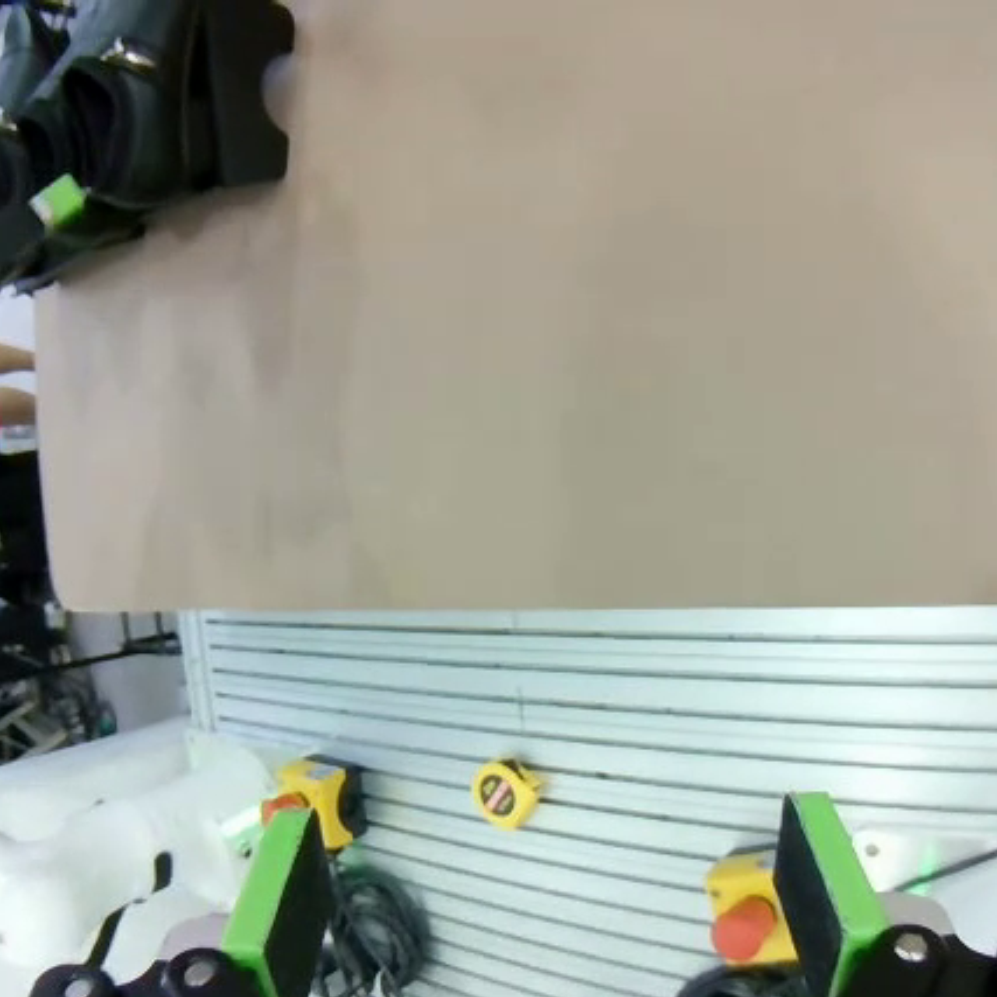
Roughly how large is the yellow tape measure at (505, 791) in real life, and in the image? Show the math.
Real span: about 6.1 cm
Edge pixels: (481, 767), (529, 815)
Span in pixels = sqrt((529 - 481)^2 + (815 - 767)^2) = 68 px
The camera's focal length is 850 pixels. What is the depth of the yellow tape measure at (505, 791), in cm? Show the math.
Depth = focal length * real span / span in pixels = 850 * 6.1 / 68 = 76.2 cm
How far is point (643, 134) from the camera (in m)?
0.454
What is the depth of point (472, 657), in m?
0.759
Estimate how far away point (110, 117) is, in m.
0.541
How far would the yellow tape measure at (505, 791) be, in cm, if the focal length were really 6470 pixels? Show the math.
Depth = focal length * real span / span in pixels = 6470 * 6.1 / 68 = 580.4 cm
